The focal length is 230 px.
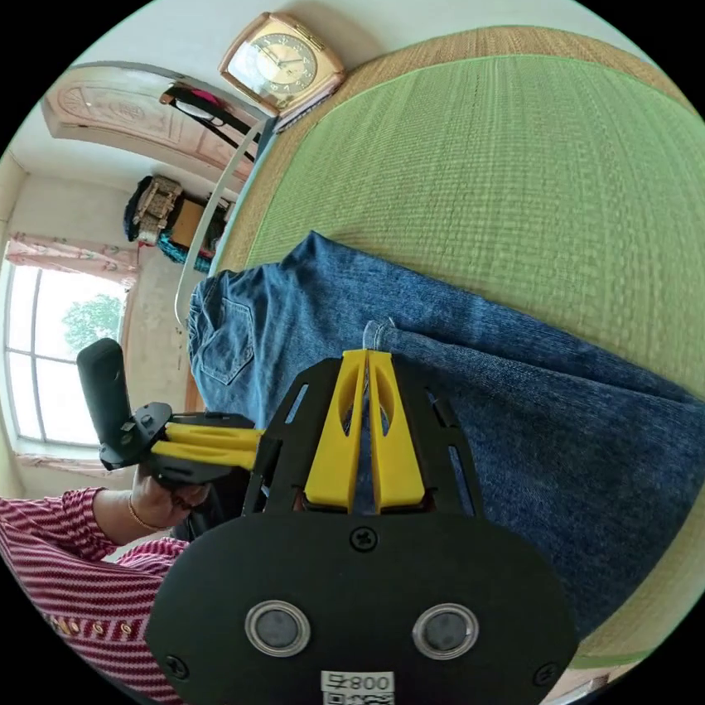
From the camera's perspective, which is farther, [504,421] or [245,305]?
[245,305]

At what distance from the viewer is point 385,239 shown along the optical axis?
269mm

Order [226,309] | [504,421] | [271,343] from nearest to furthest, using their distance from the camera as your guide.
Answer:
[504,421], [271,343], [226,309]

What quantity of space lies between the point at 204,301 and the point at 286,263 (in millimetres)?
325

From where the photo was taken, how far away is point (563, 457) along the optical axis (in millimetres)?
100

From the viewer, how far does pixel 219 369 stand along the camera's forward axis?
0.436m

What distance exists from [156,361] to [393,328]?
3.570 m

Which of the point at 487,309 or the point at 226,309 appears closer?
the point at 487,309

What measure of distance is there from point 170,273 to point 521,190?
11.419ft

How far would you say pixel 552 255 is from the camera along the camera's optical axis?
14.2 centimetres

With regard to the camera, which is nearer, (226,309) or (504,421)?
(504,421)

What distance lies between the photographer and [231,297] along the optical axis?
46.2 centimetres

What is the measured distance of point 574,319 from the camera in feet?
0.420

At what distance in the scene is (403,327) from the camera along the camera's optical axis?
0.209 metres

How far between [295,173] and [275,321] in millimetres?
442

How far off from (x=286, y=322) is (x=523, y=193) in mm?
334

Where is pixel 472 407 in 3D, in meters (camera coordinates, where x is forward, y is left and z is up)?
(0.151, -0.086, -0.039)

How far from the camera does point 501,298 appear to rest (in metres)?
0.171

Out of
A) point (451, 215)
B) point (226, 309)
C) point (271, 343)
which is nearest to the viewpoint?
point (451, 215)

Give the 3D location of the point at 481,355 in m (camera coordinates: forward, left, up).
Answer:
(0.149, -0.091, -0.002)

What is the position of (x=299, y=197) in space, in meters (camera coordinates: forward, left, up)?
(0.449, 0.120, 0.341)

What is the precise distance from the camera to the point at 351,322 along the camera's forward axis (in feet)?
0.832

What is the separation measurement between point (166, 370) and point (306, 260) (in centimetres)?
346.2
